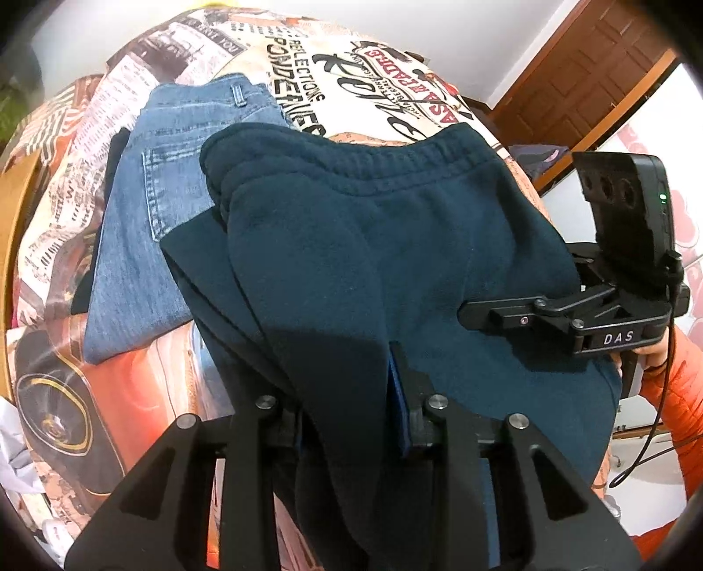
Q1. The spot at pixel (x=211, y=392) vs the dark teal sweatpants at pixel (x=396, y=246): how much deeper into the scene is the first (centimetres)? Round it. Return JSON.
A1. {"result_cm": 2}

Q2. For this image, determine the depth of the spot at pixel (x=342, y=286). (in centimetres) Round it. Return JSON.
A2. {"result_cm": 9}

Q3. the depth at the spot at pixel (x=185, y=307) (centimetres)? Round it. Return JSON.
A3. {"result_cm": 17}

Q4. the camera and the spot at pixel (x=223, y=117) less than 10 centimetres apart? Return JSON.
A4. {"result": false}

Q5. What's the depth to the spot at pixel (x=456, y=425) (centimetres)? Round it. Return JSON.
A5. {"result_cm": 7}

